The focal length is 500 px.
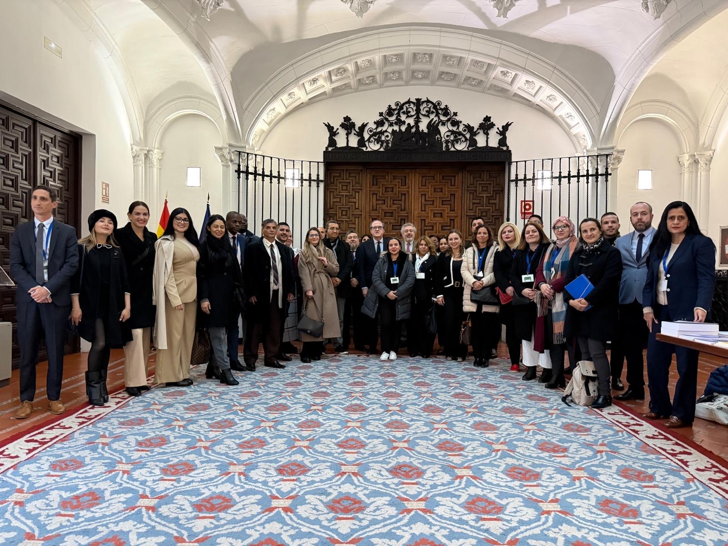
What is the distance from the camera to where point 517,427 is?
3.24 metres

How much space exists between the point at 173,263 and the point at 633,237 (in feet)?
12.8

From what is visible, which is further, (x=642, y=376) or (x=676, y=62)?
(x=676, y=62)

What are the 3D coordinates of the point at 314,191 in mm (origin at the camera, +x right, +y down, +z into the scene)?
(-880, -1443, 8789)

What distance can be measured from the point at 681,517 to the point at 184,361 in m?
3.73

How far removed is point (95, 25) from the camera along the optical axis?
5984 millimetres

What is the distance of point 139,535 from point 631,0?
723 centimetres

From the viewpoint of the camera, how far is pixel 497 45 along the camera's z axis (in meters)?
7.38

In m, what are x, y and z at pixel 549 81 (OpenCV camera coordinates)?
(2.83, -2.92, 7.58)

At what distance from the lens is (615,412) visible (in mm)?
3635

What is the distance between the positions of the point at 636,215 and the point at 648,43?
365 centimetres

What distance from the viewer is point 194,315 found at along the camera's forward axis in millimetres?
4402

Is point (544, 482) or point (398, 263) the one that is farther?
point (398, 263)

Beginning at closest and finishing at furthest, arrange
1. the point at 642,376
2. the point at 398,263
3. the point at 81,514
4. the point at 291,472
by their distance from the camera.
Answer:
the point at 81,514 → the point at 291,472 → the point at 642,376 → the point at 398,263

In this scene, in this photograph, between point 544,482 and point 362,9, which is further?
point 362,9

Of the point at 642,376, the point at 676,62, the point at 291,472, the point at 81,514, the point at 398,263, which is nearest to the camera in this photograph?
the point at 81,514

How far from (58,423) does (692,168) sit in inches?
369

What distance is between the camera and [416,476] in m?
2.43

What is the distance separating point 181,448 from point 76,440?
681mm

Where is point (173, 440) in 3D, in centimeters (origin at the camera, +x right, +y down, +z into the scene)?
(-112, 98, 291)

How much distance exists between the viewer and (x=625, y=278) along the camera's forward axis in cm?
408

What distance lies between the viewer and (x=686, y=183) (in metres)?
8.30

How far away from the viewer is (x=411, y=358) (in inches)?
231
